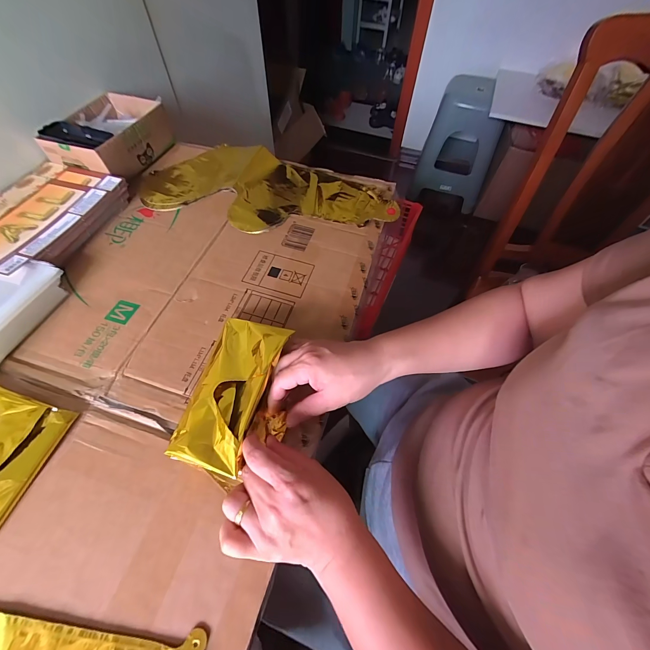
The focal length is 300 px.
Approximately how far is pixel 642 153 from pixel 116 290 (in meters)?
1.13

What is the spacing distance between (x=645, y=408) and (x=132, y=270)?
0.55m

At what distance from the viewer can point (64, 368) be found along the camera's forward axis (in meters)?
0.37

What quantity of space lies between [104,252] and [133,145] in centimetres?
22.7

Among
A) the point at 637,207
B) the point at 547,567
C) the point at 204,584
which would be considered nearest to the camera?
the point at 547,567

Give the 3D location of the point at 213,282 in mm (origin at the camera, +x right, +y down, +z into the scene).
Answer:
(-161, -61, 438)

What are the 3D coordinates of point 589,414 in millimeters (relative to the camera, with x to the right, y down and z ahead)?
(160, 54, 184)

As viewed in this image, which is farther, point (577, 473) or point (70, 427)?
point (70, 427)

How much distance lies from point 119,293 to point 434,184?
6.400 ft

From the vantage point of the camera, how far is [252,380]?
312mm

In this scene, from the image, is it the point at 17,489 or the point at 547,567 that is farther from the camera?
the point at 17,489

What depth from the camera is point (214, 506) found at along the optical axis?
292 millimetres

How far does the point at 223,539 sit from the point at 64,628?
0.496 ft

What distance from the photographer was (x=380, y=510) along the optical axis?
0.40 m

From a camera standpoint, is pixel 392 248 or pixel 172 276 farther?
pixel 392 248

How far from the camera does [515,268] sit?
3.121 ft

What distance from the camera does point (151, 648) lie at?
0.24 m

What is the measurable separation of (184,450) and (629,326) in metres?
0.36

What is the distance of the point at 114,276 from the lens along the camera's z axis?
1.433 ft

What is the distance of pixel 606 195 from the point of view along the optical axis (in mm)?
788

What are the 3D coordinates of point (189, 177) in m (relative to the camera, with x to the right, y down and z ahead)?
(-0.253, -0.274, 0.567)

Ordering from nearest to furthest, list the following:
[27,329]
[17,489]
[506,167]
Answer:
[17,489]
[27,329]
[506,167]

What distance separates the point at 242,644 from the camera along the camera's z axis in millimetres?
244
